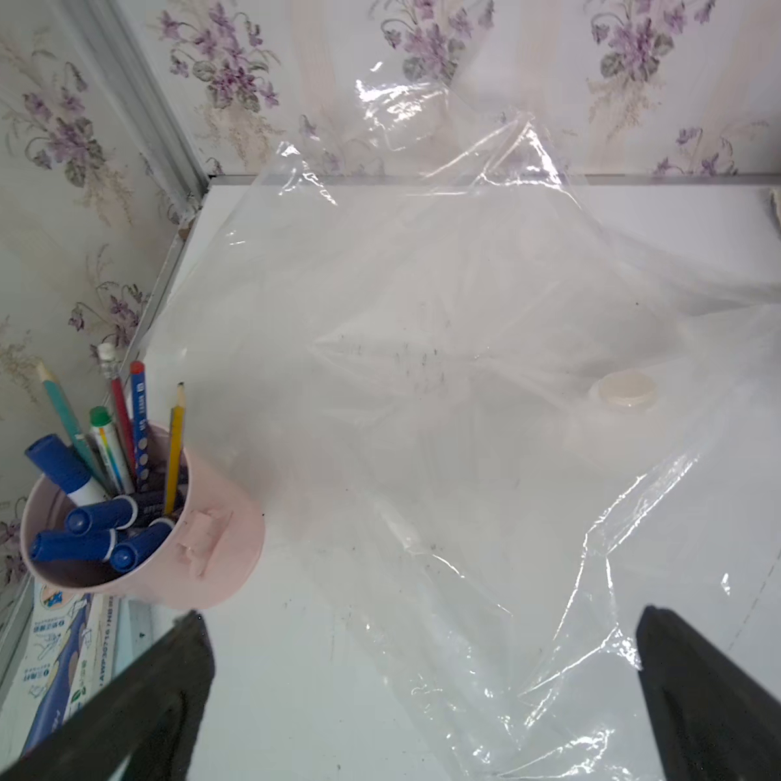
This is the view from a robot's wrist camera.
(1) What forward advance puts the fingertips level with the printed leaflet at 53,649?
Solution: About 111 millimetres
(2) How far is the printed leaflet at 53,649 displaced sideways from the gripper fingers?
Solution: Left 236 millimetres
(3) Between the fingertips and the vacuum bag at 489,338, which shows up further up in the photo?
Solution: The vacuum bag at 489,338
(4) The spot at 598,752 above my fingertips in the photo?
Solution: No
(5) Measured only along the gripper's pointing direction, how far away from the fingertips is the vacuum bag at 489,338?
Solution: About 327 millimetres
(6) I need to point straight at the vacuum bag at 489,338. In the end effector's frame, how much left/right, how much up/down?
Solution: Right 54 millimetres and down 61 millimetres
